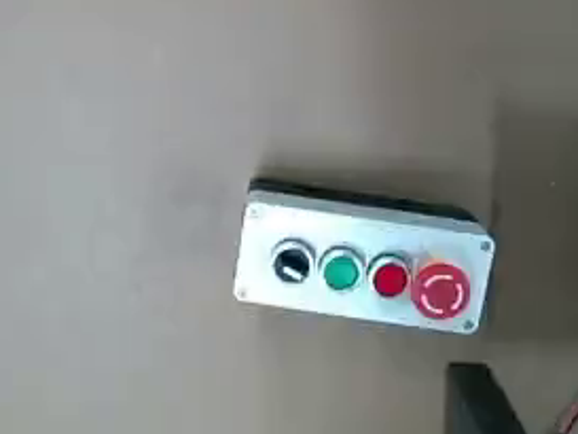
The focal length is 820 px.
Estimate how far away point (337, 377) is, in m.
0.64
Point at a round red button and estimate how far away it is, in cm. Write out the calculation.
Location: (441, 293)
Opposite edges: (411, 291), (468, 291)
Span in pixels = 468 − 411 = 57 px
Physical span ≈ 3.7 cm
Depth = focal length × physical span ÷ span in pixels = 820 × 3.7 ÷ 57 = 53.2 cm
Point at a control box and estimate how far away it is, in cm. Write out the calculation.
Location: (322, 250)
Opposite edges: (241, 239), (487, 274)
Span in pixels = √((487 − 241)² + (274 − 239)²) = 248 px
Physical span ≈ 16.8 cm
Depth = focal length × physical span ÷ span in pixels = 820 × 16.8 ÷ 248 = 55.5 cm
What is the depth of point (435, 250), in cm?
55.5
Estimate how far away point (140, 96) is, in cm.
60.8
